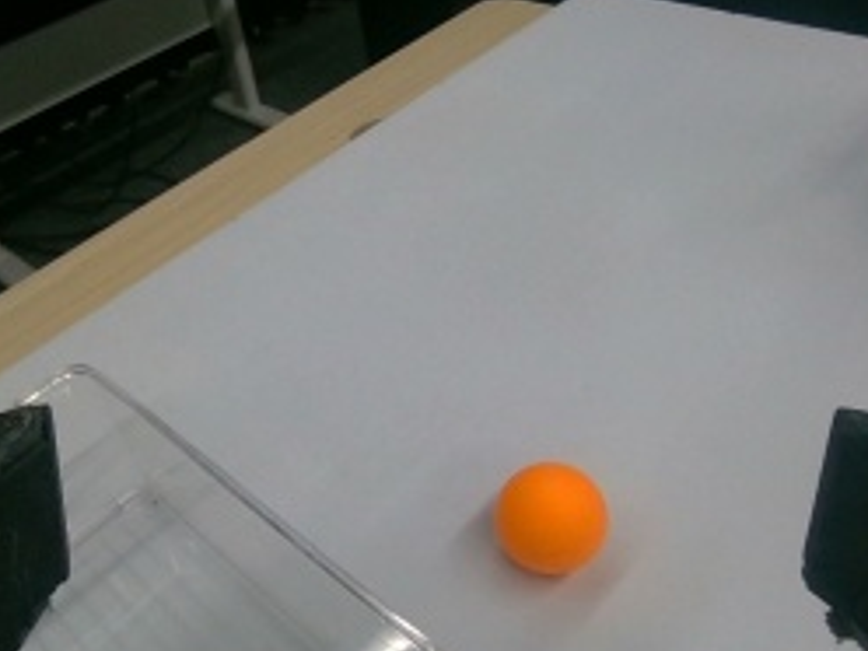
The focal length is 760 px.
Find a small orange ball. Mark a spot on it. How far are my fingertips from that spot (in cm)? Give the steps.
Where the fingertips would meet: at (436, 425), depth ≈ 11.2 cm
Small orange ball: at (554, 519), depth ≈ 26.0 cm
Forward = object depth - fingertip depth = 26.0 - 11.2 = 14.8 cm
Right of the fingertips ≈ 5.5 cm
Down from the fingertips ≈ 4.1 cm
Distance = √(forward² + right² + down²) = √(14.8² + 5.5² + 4.1²) = 16.3 cm
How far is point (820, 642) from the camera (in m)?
0.254
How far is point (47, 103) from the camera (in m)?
1.612
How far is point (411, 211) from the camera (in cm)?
45.0
